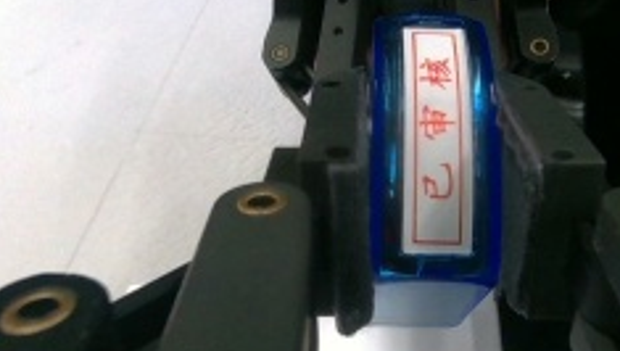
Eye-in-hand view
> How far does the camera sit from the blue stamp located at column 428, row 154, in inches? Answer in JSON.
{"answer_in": 3.4}
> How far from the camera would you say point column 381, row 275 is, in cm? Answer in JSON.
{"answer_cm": 9.0}
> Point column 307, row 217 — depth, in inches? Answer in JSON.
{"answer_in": 3.0}
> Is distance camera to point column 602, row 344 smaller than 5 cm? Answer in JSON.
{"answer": false}
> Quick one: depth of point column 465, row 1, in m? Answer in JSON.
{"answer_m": 0.153}
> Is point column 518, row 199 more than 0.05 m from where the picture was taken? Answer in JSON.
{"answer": true}
